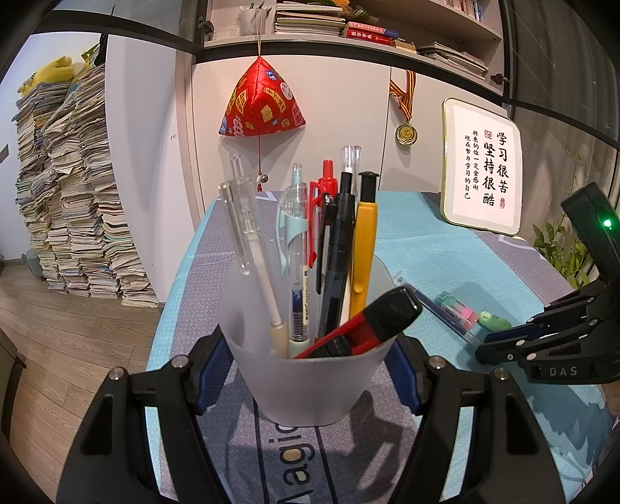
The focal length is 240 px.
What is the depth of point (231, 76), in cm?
44.3
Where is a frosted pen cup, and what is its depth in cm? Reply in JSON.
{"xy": [304, 392], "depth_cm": 8.3}
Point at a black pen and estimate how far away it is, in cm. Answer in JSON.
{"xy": [341, 232], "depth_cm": 9.9}
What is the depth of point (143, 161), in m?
0.469
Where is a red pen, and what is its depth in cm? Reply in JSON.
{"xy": [326, 184], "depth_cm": 10.6}
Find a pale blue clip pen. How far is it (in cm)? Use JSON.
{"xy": [291, 216], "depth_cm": 10.6}
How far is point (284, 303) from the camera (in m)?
0.112
